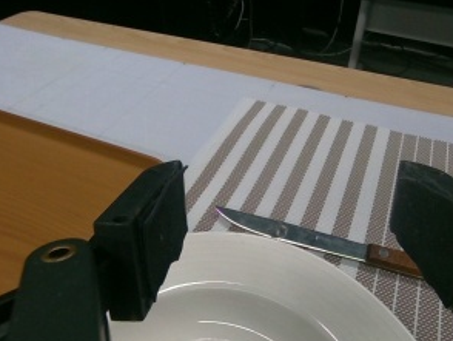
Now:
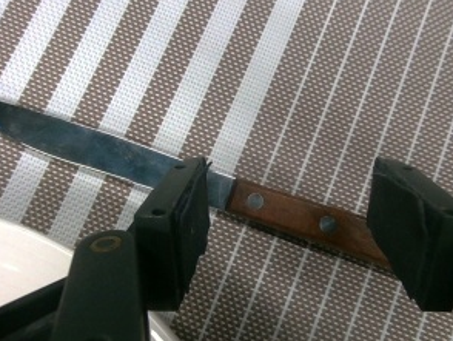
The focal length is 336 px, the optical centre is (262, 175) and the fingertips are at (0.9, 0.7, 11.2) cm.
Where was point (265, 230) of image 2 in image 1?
[390, 273]
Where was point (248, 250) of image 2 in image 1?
[382, 288]
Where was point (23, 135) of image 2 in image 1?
[247, 224]
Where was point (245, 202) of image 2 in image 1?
[378, 253]
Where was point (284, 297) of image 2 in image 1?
[412, 317]
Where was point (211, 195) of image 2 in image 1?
[355, 252]
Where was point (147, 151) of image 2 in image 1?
[314, 232]
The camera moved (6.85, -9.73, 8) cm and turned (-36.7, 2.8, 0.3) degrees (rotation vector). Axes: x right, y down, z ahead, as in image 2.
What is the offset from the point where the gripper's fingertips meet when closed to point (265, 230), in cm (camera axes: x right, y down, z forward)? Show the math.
In image 1: (390, 273)
Lens distortion: small
Without the rotation = (390, 273) rotated by (36.7, -2.8, -0.3) degrees = (374, 49)
Disparity in y = 49 - 230 = -181 px
Pixels from centre = 49 - 175 = -126 px
Depth = (focal length · move down - pixels from centre · move ahead) / disparity = (336 · (-9.73) - (-126) · 8) / (-181) = (-3269.28 - (-1008)) / (-181) = -2261.28 / (-181) = 12.5 cm
Right of the camera = (x - centre x) · depth / focal length = (265 - 262) · 12.5 / 336 = 0.1 cm
Down from the camera = (y - centre y) · depth / focal length = (230 - 175) · 12.5 / 336 = 2.0 cm
From the fingertips = (right, down, depth) - fingertips = (0.1, 2.0, 12.5) - (0.9, 0.7, 11.2) = (-0.8, 1.3, 1.3) cm
Between the fingers? maybe
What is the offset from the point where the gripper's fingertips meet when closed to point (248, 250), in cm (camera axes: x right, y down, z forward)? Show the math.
In image 1: (382, 288)
Lens distortion: small
Without the rotation = (382, 288) rotated by (36.7, -2.8, -0.3) degrees = (363, 64)
Disparity in y = 64 - 250 = -186 px
Pixels from centre = 64 - 175 = -111 px
Depth = (focal length · move down - pixels from centre · move ahead) / disparity = (336 · (-9.73) - (-111) · 8) / (-186) = (-3269.28 - (-888)) / (-186) = -2381.28 / (-186) = 12.8 cm
Right of the camera = (x - centre x) · depth / focal length = (248 - 262) · 12.8 / 336 = -0.5 cm
Down from the camera = (y - centre y) · depth / focal length = (250 - 175) · 12.8 / 336 = 2.9 cm
From the fingertips = (right, down, depth) - fingertips = (-0.5, 2.9, 12.8) - (0.9, 0.7, 11.2) = (-1.4, 2.2, 1.6) cm
Between the fingers? no
